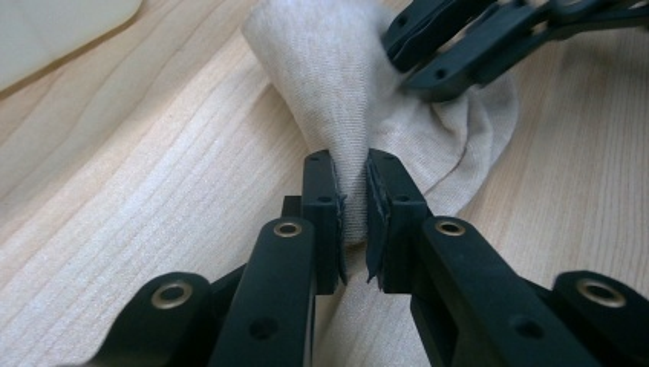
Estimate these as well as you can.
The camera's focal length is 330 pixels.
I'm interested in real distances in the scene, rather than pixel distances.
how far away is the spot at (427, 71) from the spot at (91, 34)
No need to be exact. 13 cm.
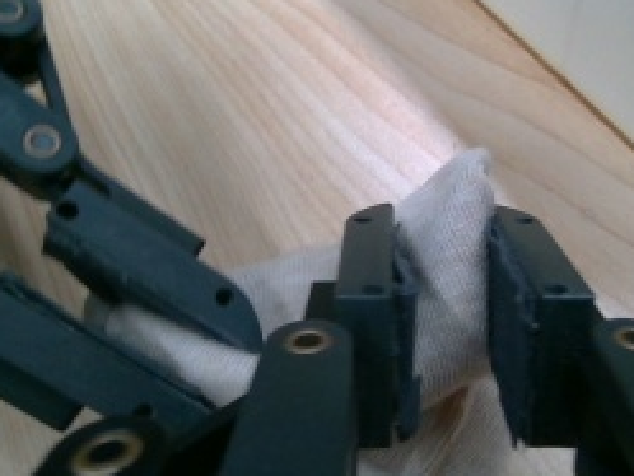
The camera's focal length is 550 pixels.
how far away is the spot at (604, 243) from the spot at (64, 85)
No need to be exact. 17 cm.
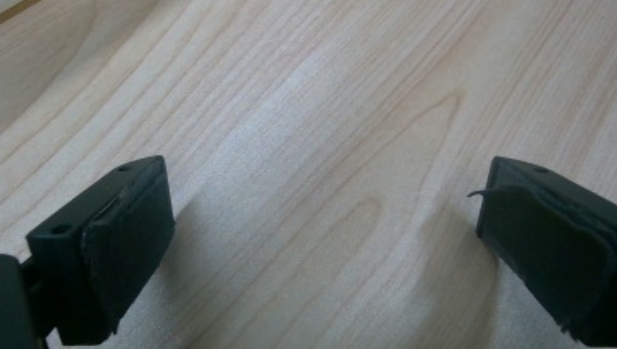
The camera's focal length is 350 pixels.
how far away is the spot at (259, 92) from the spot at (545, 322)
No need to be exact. 10 cm.
